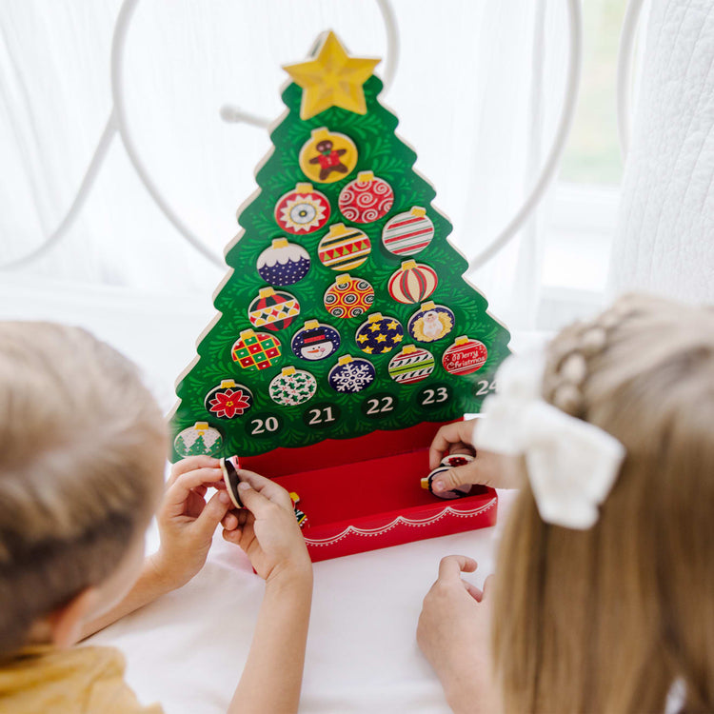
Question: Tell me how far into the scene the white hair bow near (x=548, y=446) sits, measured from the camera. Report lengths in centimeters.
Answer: 54.4

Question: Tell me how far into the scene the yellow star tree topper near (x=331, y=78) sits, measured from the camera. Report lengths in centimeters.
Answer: 68.5

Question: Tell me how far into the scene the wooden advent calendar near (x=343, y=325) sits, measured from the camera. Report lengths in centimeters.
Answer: 80.4

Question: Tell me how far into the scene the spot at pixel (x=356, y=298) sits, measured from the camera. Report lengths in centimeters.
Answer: 78.9

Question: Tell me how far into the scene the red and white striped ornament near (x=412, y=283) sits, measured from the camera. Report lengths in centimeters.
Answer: 79.2

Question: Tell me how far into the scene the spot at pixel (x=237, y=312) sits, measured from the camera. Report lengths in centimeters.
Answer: 77.2

